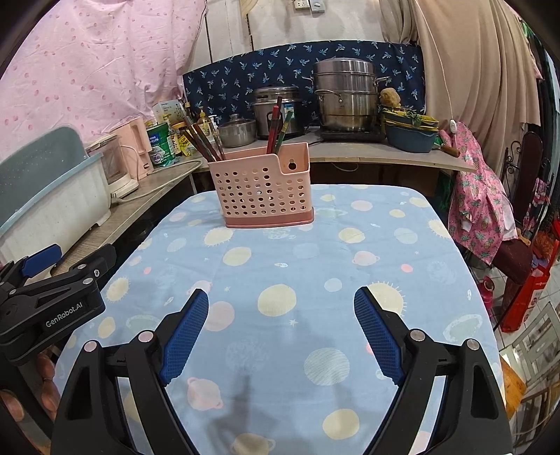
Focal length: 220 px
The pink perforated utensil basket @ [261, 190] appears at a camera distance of 38.9 cm.
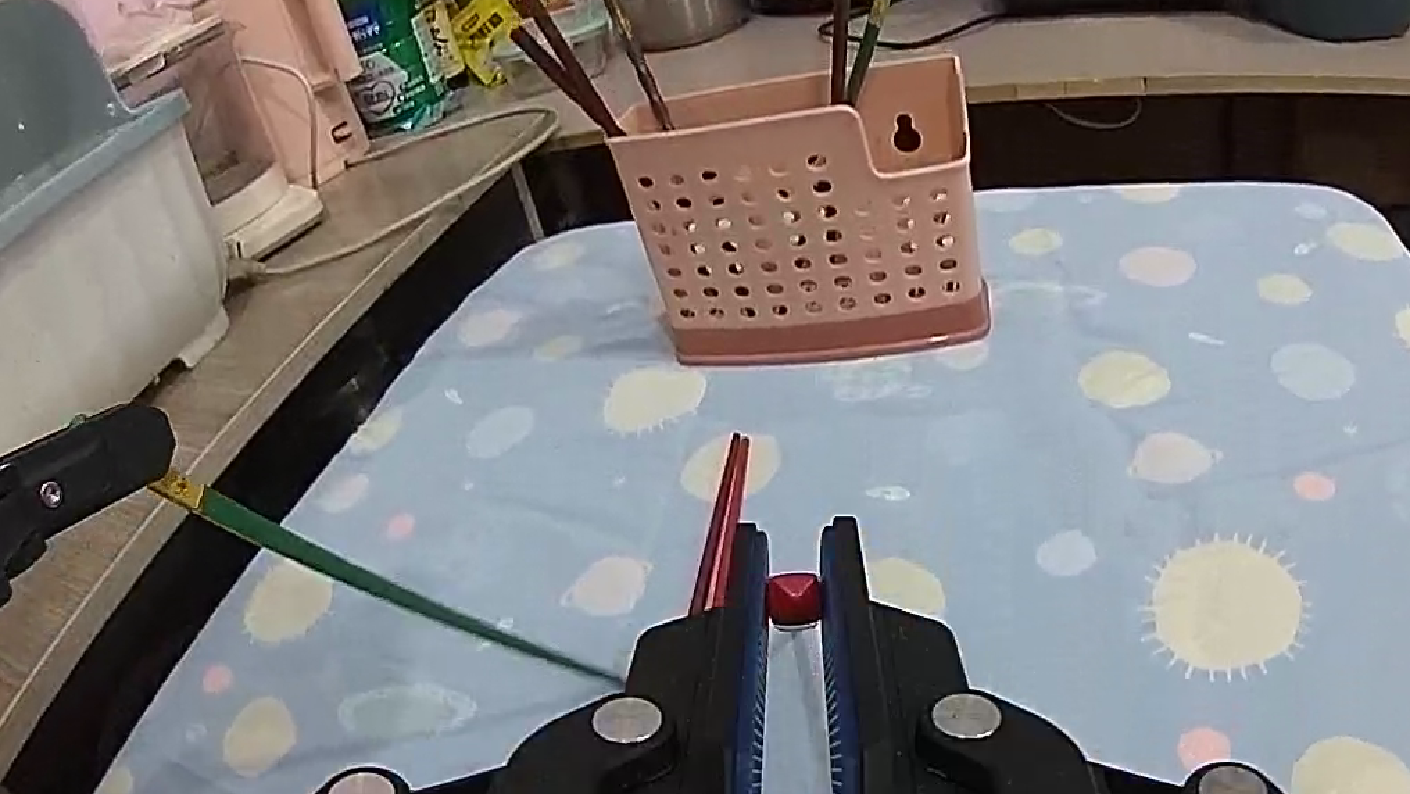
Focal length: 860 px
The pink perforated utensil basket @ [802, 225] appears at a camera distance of 44.5 cm.
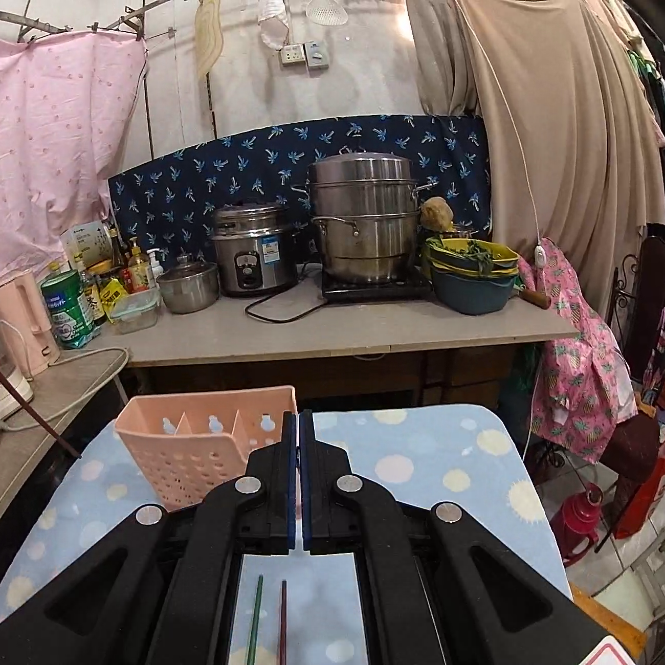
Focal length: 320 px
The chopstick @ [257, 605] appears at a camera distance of 22.5 cm.
